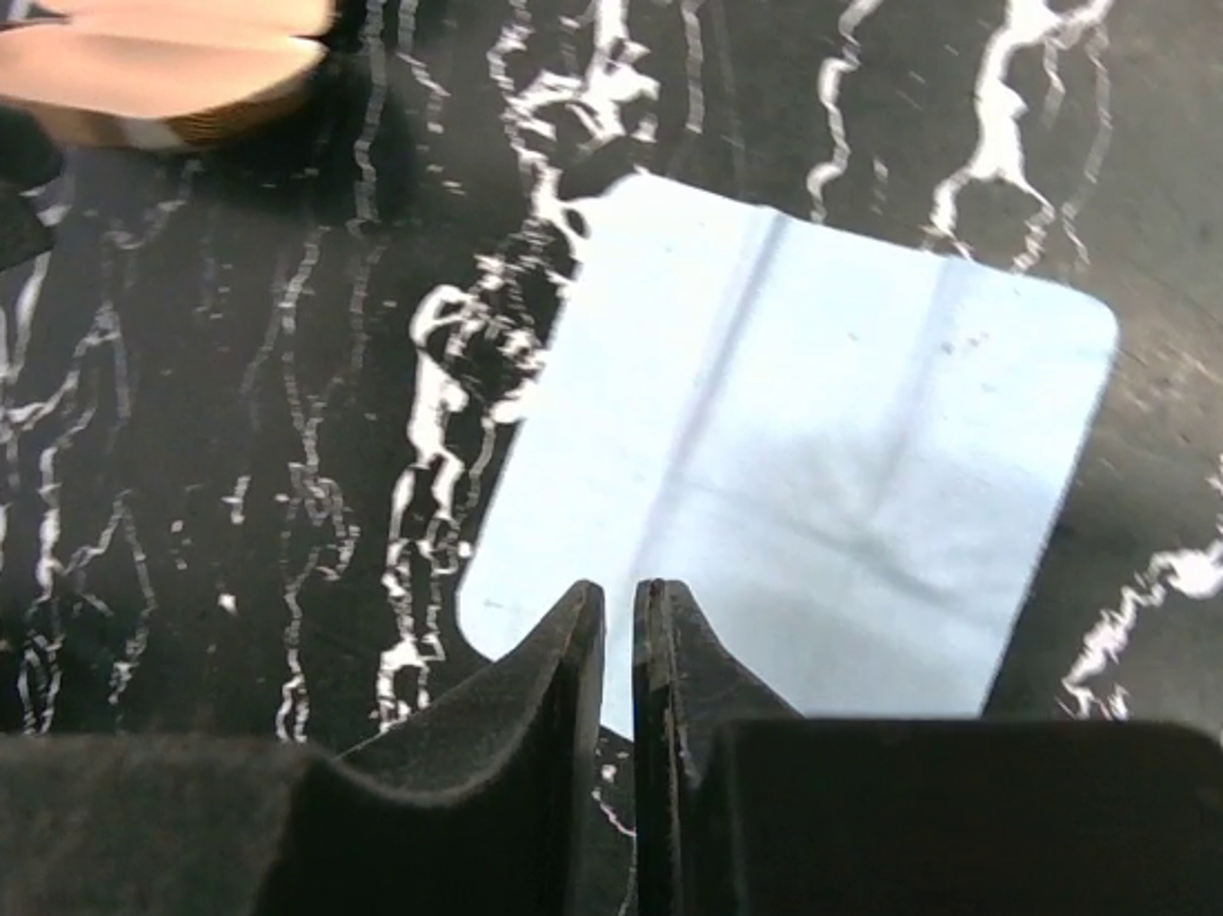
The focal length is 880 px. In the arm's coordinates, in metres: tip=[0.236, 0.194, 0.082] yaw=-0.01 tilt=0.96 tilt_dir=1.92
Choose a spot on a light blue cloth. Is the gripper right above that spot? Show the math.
Light blue cloth: pixel (814, 423)
Spot straight below the gripper: (755, 565)
Error right in the image ~ 0.016 m
Error up in the image ~ 0.034 m
Image right, in the arm's axes = (cos(yaw), sin(yaw)) = (cos(-0.01), sin(-0.01)) = (1.000, -0.010)
Image up, in the arm's axes = (-sin(yaw), cos(yaw)) = (0.010, 1.000)
Move = error right * image right + error up * image up = 0.016 * (1.000, -0.010) + 0.034 * (0.010, 1.000) = (0.016, 0.034) m
Target = tip + move = (0.236, 0.194) + (0.016, 0.034) = (0.252, 0.228) m
Distance to move = sqrt(0.016**2 + 0.034**2) = 0.038 m
Lined up (within 0.02 m)? 0.038 >= 0.02, so no
